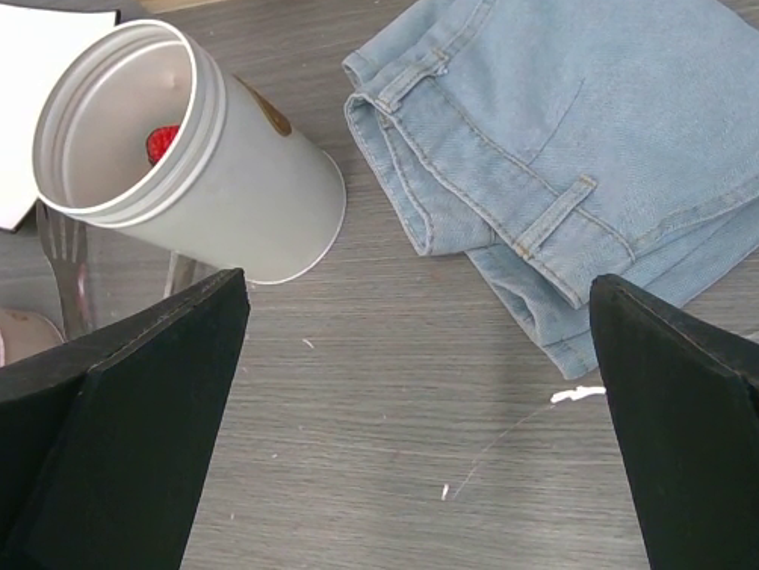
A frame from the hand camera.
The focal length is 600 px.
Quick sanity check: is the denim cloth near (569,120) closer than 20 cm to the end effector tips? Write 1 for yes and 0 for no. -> 0
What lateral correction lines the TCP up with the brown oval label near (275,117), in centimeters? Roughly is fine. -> left: 8
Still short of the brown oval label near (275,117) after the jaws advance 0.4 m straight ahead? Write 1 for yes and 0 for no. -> 0
